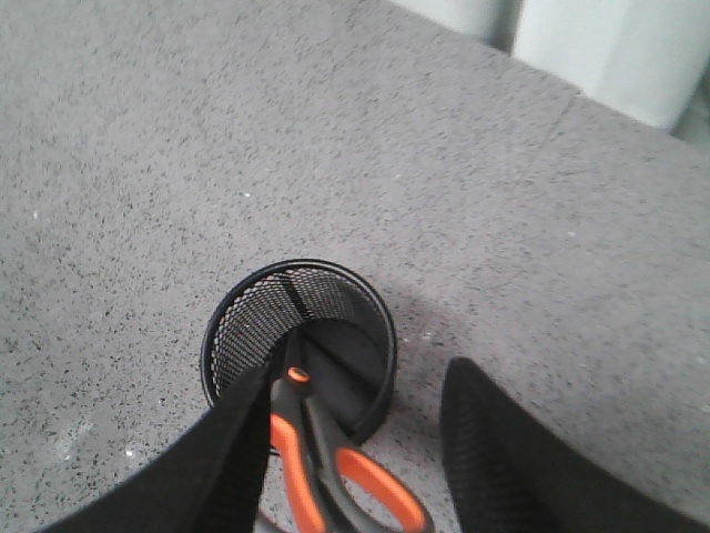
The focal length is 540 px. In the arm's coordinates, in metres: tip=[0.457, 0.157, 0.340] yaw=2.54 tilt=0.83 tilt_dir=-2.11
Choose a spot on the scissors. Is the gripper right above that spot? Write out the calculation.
Scissors: at (316, 452)
Where the gripper would land: (380, 454)
Gap right in the image ≈ -0.021 m
Gap up in the image ≈ 0.000 m
Image right, in the arm's axes = (cos(yaw), sin(yaw)) = (cos(2.54), sin(2.54)) = (-0.824, 0.566)
Image up, in the arm's axes = (-sin(yaw), cos(yaw)) = (-0.566, -0.824)
Move = gap right × image right + gap up × image up = -0.021 × (-0.824, 0.566) + 0.000 × (-0.566, -0.824) = (0.017, -0.012) m
New position = tip + move = (0.457, 0.157) + (0.017, -0.012) = (0.474, 0.145) m
Distance to move = √(0.017² + (-0.012)²) = 0.021 m
Lined up (within 0.02 m)? 0.021 ≥ 0.02, so no
